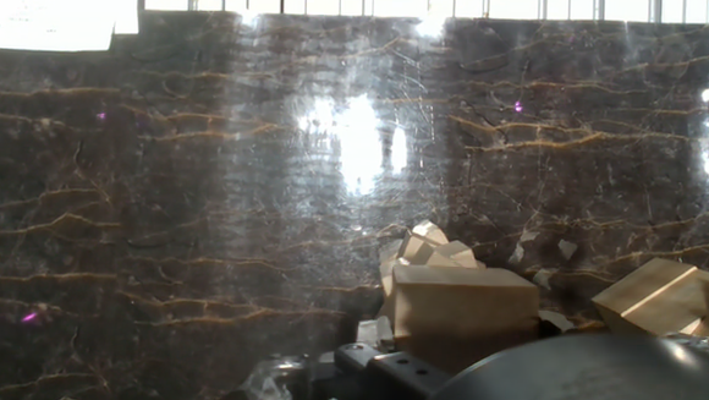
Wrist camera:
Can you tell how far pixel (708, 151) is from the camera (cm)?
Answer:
Roughly 42.8 centimeters.
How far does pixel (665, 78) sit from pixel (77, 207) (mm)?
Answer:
Around 472 millimeters, point to point.
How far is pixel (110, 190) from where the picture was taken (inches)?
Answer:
About 17.4 inches from the camera.
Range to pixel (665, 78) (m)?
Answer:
Looks like 0.429 meters.
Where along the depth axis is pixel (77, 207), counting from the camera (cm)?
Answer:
44.4 centimeters, roughly.
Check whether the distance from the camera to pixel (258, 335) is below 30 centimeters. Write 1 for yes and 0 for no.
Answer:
0
